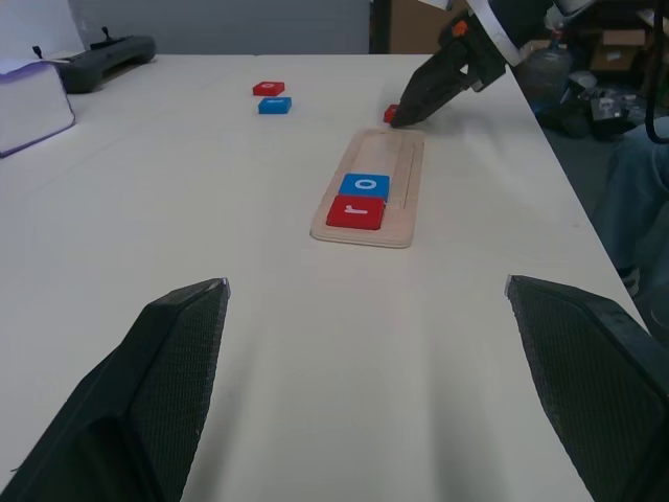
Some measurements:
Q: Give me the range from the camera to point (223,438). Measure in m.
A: 0.150
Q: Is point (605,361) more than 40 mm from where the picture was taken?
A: yes
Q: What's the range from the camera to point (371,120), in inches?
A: 16.6
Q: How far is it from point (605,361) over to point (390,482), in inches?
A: 3.7
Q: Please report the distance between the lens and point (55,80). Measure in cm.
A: 42.3
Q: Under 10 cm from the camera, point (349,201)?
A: no
